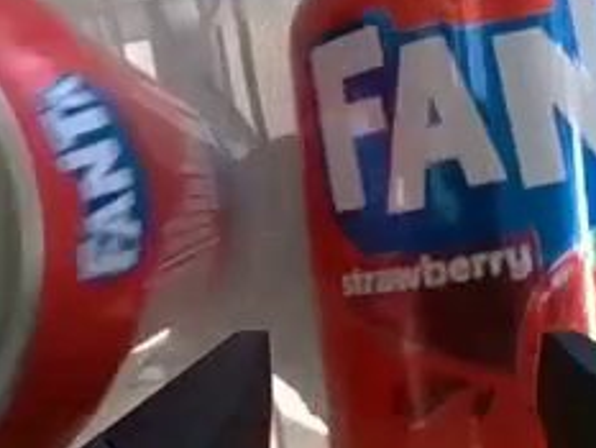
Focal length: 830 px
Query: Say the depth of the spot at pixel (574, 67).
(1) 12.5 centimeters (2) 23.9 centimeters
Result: (1) 12.5 centimeters
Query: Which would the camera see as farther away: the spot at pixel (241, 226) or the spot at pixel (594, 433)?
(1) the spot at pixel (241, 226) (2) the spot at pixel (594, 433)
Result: (1) the spot at pixel (241, 226)
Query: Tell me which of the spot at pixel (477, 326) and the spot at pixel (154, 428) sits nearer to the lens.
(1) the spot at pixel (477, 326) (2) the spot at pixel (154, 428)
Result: (2) the spot at pixel (154, 428)
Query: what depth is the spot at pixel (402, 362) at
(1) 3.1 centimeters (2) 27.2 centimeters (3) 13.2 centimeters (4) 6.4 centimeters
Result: (3) 13.2 centimeters
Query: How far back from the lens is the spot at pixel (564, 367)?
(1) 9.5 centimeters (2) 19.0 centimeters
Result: (1) 9.5 centimeters
